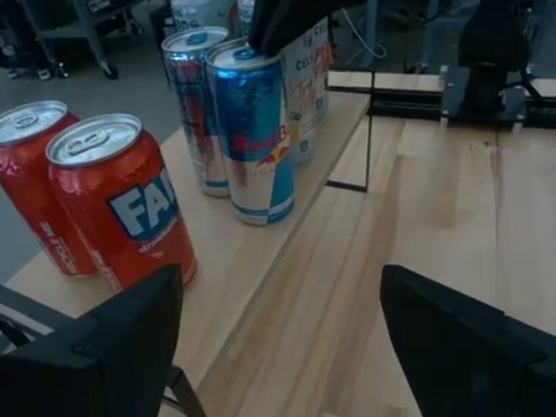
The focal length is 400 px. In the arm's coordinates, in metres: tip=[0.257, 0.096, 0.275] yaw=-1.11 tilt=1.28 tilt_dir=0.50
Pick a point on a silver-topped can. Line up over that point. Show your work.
Silver-topped can: pixel (185, 46)
Where the gripper would land: below the image
Gap right in the image ≈ -0.060 m
Gap up in the image ≈ 0.232 m
Image right, in the arm's axes = (cos(yaw), sin(yaw)) = (cos(-1.11), sin(-1.11)) = (0.445, -0.896)
Image up, in the arm's axes = (-sin(yaw), cos(yaw)) = (0.896, 0.445)
Move = gap right × image right + gap up × image up = -0.060 × (0.445, -0.896) + 0.232 × (0.896, 0.445) = (0.181, 0.157) m
Target = tip + move = (0.257, 0.096) + (0.181, 0.157) = (0.438, 0.253) m
Distance to move = √(0.181² + 0.157²) = 0.240 m
Already lined up (within 0.02 m)? 0.240 ≥ 0.02, so no
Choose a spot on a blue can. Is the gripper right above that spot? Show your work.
Blue can: pixel (246, 72)
Where the gripper would land: below the image
Gap right in the image ≈ -0.015 m
Gap up in the image ≈ 0.173 m
Image right, in the arm's axes = (cos(yaw), sin(yaw)) = (cos(-1.11), sin(-1.11)) = (0.445, -0.896)
Image up, in the arm's axes = (-sin(yaw), cos(yaw)) = (0.896, 0.445)
Move = gap right × image right + gap up × image up = -0.015 × (0.445, -0.896) + 0.173 × (0.896, 0.445) = (0.148, 0.090) m
Target = tip + move = (0.257, 0.096) + (0.148, 0.090) = (0.405, 0.186) m
Distance to move = √(0.148² + 0.090²) = 0.173 m
Lined up (within 0.02 m)? 0.173 ≥ 0.02, so no
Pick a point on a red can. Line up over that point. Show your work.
Red can: pixel (17, 134)
Where the gripper would land: below the image
Gap right in the image ≈ -0.155 m
Gap up in the image ≈ 0.146 m
Image right, in the arm's axes = (cos(yaw), sin(yaw)) = (cos(-1.11), sin(-1.11)) = (0.445, -0.896)
Image up, in the arm's axes = (-sin(yaw), cos(yaw)) = (0.896, 0.445)
Move = gap right × image right + gap up × image up = -0.155 × (0.445, -0.896) + 0.146 × (0.896, 0.445) = (0.062, 0.204) m
Target = tip + move = (0.257, 0.096) + (0.062, 0.204) = (0.319, 0.300) m
Distance to move = √(0.062² + 0.204²) = 0.213 m
Already lined up (within 0.02 m)? 0.213 ≥ 0.02, so no
